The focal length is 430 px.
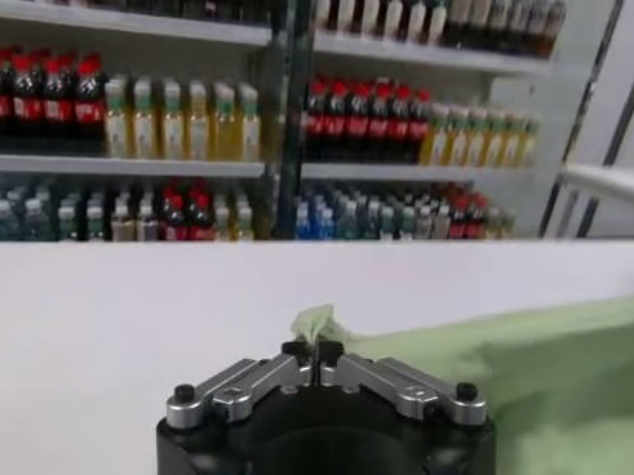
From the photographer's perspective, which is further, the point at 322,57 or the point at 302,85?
the point at 322,57

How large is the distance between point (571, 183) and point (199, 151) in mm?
1178

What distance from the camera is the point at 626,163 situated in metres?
2.648

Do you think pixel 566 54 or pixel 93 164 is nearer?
pixel 93 164

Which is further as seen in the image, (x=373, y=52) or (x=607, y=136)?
(x=607, y=136)

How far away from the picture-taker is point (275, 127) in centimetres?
118.3

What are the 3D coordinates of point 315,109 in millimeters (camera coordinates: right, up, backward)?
(-7, 382, -1282)

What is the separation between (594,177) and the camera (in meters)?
1.346

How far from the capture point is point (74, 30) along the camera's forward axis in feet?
4.076

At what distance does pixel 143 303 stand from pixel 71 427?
0.148 meters

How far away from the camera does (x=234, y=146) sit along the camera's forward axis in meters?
1.252

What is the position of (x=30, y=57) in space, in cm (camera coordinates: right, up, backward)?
(-75.9, 47.6, -107.1)

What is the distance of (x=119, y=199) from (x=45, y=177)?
0.918 feet

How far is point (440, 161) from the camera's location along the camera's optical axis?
1.478m

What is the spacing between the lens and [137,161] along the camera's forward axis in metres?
1.132

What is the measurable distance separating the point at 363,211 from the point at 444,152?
336mm

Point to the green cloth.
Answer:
(318, 323)

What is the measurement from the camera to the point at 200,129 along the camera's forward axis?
119.1 cm
